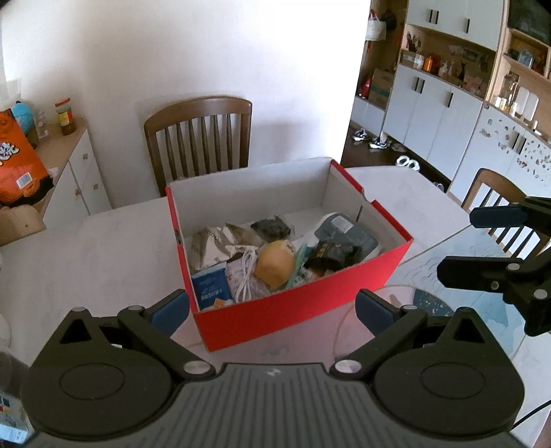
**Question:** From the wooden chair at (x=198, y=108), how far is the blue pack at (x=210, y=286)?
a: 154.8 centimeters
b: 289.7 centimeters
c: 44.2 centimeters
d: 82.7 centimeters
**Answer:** d: 82.7 centimeters

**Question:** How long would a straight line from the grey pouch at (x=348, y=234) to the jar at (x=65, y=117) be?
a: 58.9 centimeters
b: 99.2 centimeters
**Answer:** b: 99.2 centimeters

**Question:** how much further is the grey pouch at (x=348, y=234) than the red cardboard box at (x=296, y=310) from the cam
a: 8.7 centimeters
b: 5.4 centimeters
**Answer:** a: 8.7 centimeters

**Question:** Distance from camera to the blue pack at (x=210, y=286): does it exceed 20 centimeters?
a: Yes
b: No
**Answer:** a: Yes

